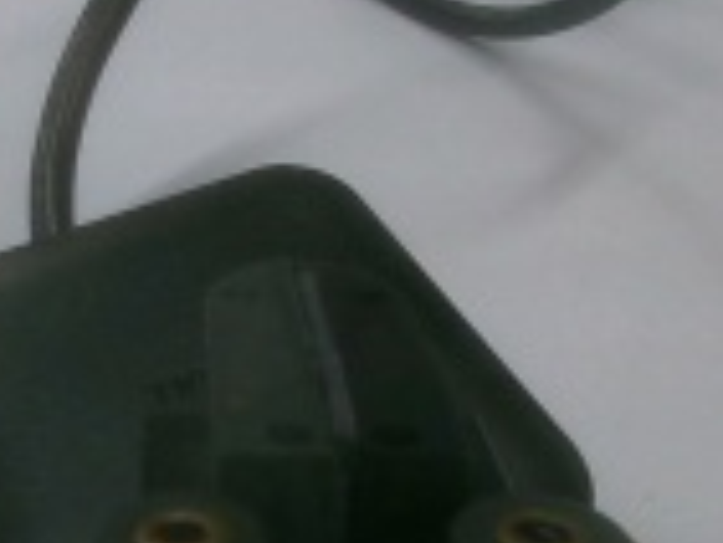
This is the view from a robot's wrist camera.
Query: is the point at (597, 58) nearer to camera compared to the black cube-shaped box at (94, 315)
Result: nope
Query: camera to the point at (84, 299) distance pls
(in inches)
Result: 4.7 in
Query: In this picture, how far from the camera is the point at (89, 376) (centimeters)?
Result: 11.3 cm
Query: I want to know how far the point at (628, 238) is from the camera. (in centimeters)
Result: 22.9 cm
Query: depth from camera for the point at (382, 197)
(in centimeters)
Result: 22.3 cm
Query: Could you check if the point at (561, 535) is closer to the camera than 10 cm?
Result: yep
